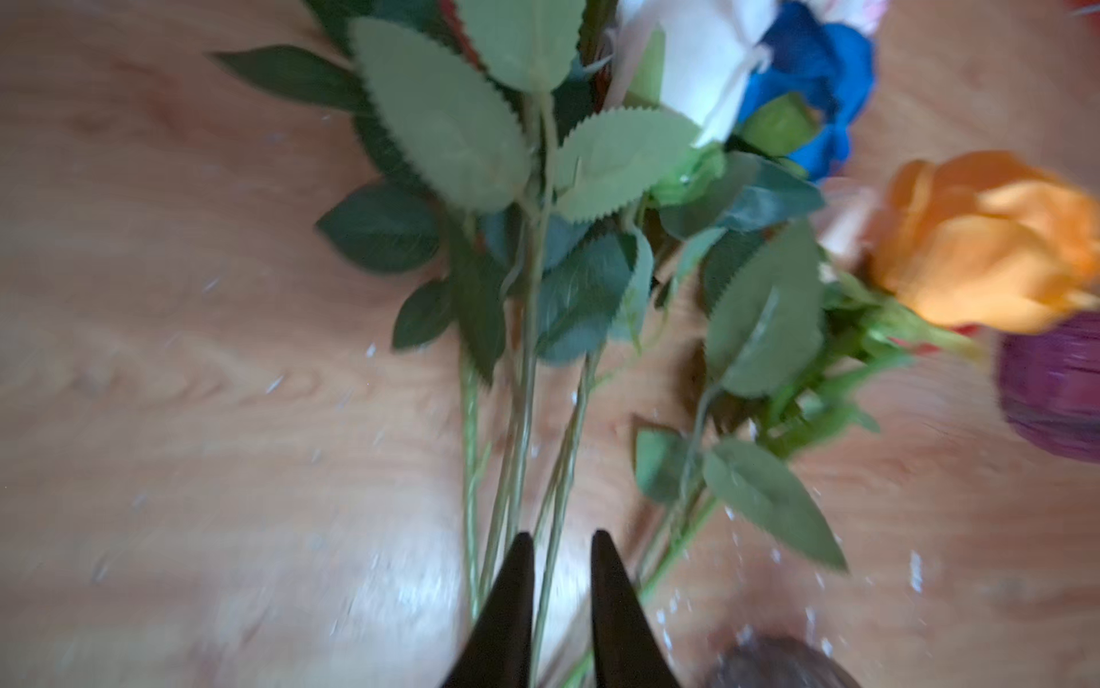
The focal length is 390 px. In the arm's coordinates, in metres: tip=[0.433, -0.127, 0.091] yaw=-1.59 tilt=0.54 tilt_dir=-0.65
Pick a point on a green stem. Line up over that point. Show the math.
Green stem: pixel (570, 442)
Going straight down, the gripper lands at: (495, 450)
Gap right in the picture ≈ 0.033 m
Gap up in the picture ≈ 0.002 m
Picture right, in the arm's axes = (cos(yaw), sin(yaw)) = (cos(-1.59), sin(-1.59)) = (-0.019, -1.000)
Picture up, in the arm's axes = (-sin(yaw), cos(yaw)) = (1.000, -0.019)
Move = gap right · picture right + gap up · picture up = 0.033 · (-0.019, -1.000) + 0.002 · (1.000, -0.019) = (0.001, -0.033) m
New position = tip + move = (0.433, -0.127) + (0.001, -0.033) = (0.434, -0.160) m
Length of the move = √(0.001² + (-0.033)²) = 0.033 m
Lined up already (within 0.02 m)? 0.033 ≥ 0.02, so no
